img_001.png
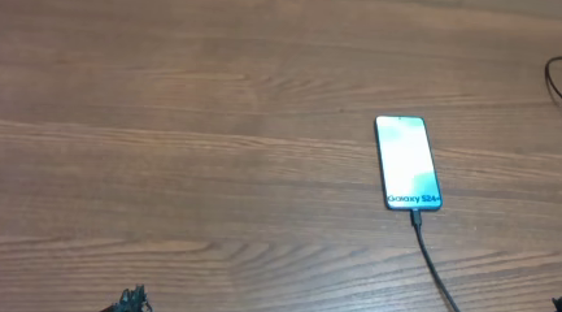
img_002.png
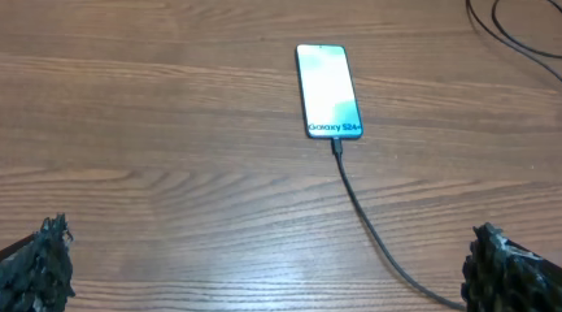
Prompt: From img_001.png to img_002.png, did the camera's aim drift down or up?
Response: down

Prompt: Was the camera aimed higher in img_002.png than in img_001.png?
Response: no

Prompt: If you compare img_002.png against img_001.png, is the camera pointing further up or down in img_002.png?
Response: down

